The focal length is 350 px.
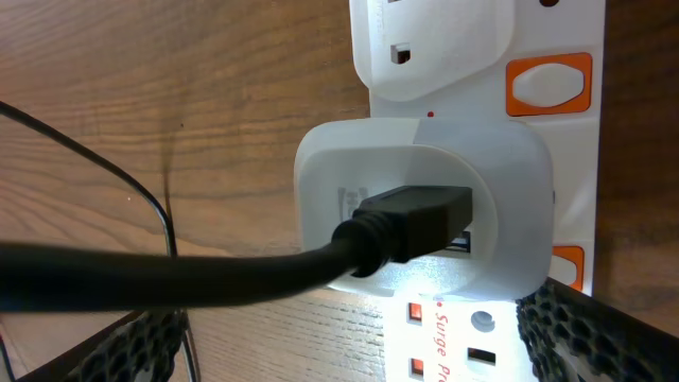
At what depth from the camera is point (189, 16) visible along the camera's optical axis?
0.183m

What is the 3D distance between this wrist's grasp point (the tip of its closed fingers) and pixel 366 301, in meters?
0.070

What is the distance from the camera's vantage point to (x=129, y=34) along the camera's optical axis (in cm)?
21.0

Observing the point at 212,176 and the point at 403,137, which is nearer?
the point at 403,137

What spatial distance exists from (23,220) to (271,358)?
31.6 cm

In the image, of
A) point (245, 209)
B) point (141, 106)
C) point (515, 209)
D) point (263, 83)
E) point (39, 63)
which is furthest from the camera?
point (39, 63)

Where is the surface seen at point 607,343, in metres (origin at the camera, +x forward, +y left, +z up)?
(0.066, -0.053, -0.030)

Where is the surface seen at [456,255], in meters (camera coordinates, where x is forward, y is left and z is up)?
(0.078, -0.027, -0.015)

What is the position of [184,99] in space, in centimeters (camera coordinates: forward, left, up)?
(19.7, 8.7, 5.2)

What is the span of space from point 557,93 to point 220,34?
0.155m

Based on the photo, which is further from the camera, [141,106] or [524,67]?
[141,106]

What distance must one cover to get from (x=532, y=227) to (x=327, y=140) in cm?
5.3

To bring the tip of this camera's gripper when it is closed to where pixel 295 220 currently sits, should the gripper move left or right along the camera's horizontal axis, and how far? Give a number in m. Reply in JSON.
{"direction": "left", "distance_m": 0.020}

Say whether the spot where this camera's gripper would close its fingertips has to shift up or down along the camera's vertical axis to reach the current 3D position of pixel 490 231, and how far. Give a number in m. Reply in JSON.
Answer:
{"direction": "up", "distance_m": 0.026}

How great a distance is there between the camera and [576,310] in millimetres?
73

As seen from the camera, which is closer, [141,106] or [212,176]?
[212,176]

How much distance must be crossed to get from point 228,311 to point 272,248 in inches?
2.34

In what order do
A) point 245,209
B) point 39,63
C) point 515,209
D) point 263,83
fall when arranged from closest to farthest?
point 515,209, point 263,83, point 245,209, point 39,63

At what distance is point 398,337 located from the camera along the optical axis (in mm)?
129

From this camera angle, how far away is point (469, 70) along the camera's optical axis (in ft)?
0.322

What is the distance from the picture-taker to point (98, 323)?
0.302m

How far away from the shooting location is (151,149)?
0.220m

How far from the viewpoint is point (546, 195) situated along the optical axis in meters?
0.072

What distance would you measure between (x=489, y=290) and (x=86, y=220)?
0.311 meters

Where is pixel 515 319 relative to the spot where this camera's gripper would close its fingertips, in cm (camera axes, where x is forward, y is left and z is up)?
(1.2, -5.6, -0.6)

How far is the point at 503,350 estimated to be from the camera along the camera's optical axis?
0.361 feet

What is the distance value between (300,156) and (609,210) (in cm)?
10.1
